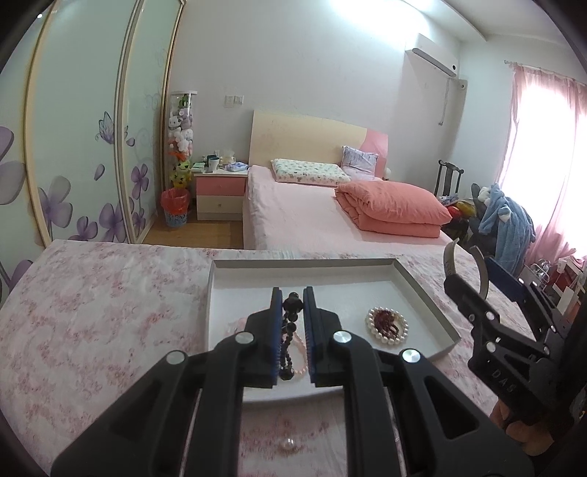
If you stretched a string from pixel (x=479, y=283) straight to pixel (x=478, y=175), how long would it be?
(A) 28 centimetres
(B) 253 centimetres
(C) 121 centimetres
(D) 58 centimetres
(B)
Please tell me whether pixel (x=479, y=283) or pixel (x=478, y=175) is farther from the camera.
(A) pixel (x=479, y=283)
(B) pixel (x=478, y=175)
(B)
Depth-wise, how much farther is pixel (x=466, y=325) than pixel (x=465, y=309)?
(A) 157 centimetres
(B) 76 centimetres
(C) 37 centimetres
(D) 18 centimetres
(D)
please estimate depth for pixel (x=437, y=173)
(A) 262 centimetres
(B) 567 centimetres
(A)
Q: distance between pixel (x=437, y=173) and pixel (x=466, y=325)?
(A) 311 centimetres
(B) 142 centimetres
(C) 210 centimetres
(A)
